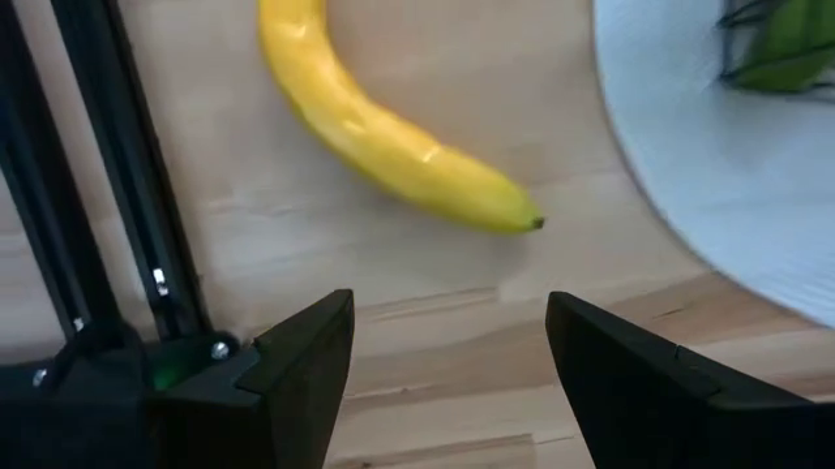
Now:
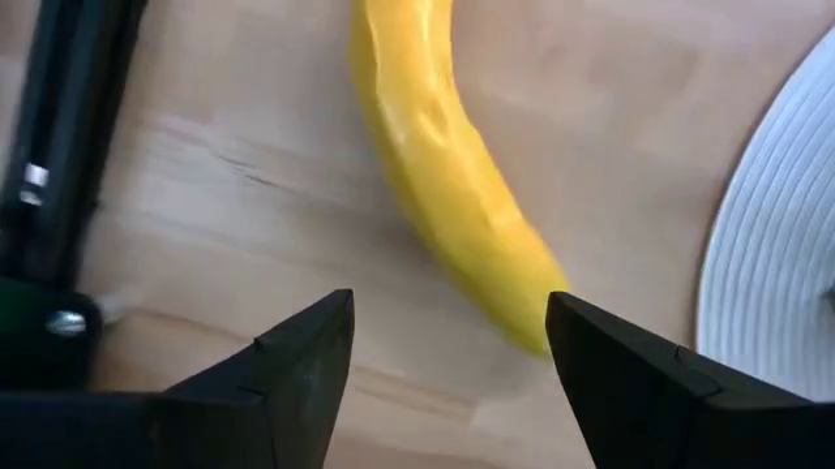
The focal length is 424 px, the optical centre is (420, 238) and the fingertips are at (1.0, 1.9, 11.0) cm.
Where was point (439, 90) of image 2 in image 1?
[347, 99]
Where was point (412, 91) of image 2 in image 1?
[331, 110]
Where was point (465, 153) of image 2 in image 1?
[383, 128]
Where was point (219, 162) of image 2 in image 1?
[252, 213]
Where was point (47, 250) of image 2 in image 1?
[187, 316]
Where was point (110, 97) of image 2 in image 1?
[170, 209]
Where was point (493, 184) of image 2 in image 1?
[413, 136]
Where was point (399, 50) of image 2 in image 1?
[310, 90]
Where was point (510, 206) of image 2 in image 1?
[431, 144]
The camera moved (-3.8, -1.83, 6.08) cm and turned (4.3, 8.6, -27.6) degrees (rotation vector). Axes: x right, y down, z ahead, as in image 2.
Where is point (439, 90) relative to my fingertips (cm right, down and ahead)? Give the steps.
In image 1: (347, 99)
Lens distortion: small
Without the rotation = (347, 99) rotated by (-4.3, -8.6, 27.6) degrees = (351, 97)
Shift in x = 351 - 439 = -88 px
Pixels from centre = 351 - 420 = -69 px
Depth = (focal length * move right - pixels from centre * move ahead) / shift = (424 * (-3.8) - (-69) * 6.08) / (-88) = (-1611.2 - (-419.52)) / (-88) = -1191.68 / (-88) = 13.5 cm
Right of the camera = (x - centre x) * depth / focal length = (439 - 420) * 13.5 / 424 = 0.6 cm
Down from the camera = (y - centre y) * depth / focal length = (90 - 238) * 13.5 / 424 = -4.7 cm
From the fingertips = (right, down, depth) - fingertips = (0.6, -4.7, 13.5) - (1.0, 1.9, 11.0) = (-0.4, -6.6, 2.5) cm
Would closing now pinch that exact spot? no
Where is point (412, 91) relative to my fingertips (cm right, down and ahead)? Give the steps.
In image 1: (331, 110)
Lens distortion: small
Without the rotation = (331, 110) rotated by (-4.3, -8.6, 27.6) degrees = (331, 98)
Shift in x = 331 - 412 = -81 px
Pixels from centre = 331 - 420 = -89 px
Depth = (focal length * move right - pixels from centre * move ahead) / shift = (424 * (-3.8) - (-89) * 6.08) / (-81) = (-1611.2 - (-541.12)) / (-81) = -1070.08 / (-81) = 13.2 cm
Right of the camera = (x - centre x) * depth / focal length = (412 - 420) * 13.2 / 424 = -0.2 cm
Down from the camera = (y - centre y) * depth / focal length = (91 - 238) * 13.2 / 424 = -4.6 cm
From the fingertips = (right, down, depth) - fingertips = (-0.2, -4.6, 13.2) - (1.0, 1.9, 11.0) = (-1.2, -6.5, 2.2) cm
Would closing now pinch that exact spot? no
